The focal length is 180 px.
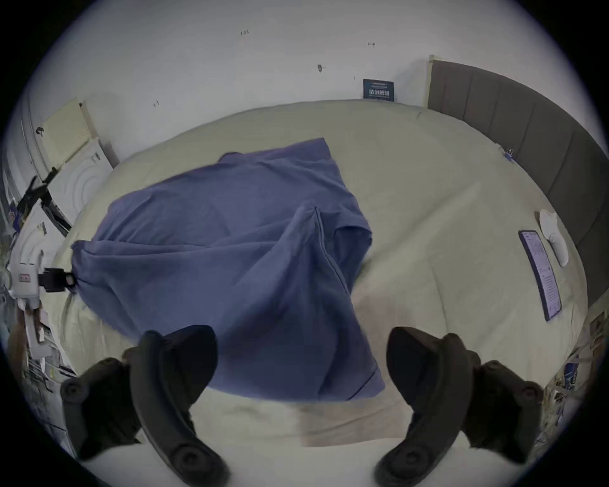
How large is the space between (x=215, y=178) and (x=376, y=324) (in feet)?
1.03

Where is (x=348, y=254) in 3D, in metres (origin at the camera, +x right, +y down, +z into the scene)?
(0.045, 0.011, 0.182)

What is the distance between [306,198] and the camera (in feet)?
0.71

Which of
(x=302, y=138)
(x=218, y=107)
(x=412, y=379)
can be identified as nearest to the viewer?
(x=412, y=379)

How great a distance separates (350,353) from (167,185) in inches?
16.70

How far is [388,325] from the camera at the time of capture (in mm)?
130

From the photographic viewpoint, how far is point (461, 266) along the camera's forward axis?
147mm

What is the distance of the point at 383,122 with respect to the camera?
0.40m

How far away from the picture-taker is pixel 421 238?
173 mm

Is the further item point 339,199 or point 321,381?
point 339,199

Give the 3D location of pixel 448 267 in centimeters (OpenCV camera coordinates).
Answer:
(15.1, 2.5, 14.9)

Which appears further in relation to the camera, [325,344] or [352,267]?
[352,267]

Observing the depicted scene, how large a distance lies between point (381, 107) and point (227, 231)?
0.75 m

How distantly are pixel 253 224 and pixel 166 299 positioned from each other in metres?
0.17

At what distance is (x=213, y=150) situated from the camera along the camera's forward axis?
1.299ft

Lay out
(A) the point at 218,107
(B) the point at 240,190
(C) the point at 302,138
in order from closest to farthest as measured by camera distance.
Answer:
(B) the point at 240,190 < (C) the point at 302,138 < (A) the point at 218,107

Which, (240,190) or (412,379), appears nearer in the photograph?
(412,379)

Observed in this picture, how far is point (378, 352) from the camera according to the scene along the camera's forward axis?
0.13 m

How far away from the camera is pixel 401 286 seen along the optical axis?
14.7 cm

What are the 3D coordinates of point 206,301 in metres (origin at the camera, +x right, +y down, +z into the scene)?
(-0.118, 0.070, 0.190)

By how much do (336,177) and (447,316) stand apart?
21.3 centimetres

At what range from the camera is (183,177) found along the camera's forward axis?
296 mm

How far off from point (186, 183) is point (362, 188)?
312mm
